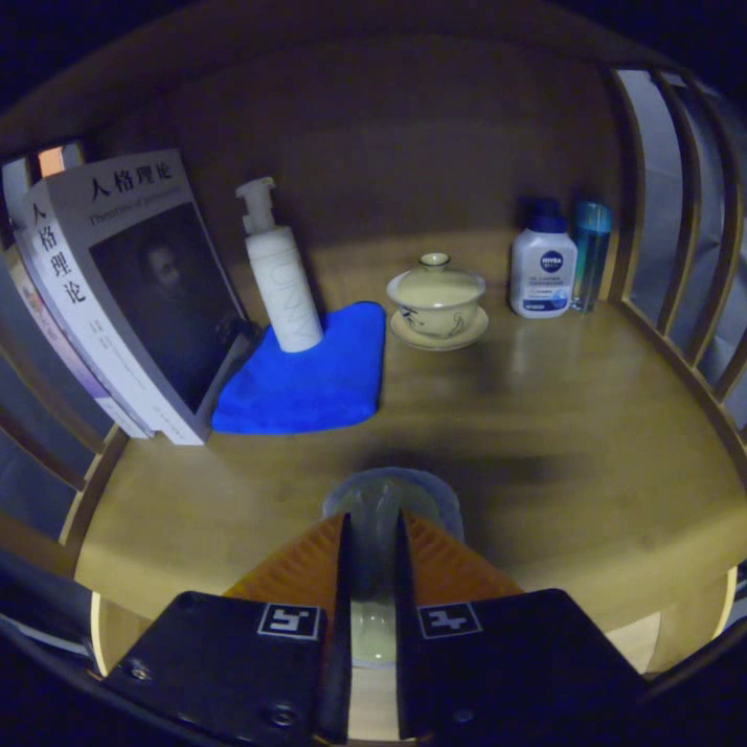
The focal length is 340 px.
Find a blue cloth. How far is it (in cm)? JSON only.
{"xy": [306, 390], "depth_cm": 24.9}
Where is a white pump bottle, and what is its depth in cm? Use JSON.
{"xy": [272, 252], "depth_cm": 24.8}
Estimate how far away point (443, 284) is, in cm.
25.3
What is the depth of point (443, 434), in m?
0.225
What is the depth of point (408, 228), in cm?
27.5
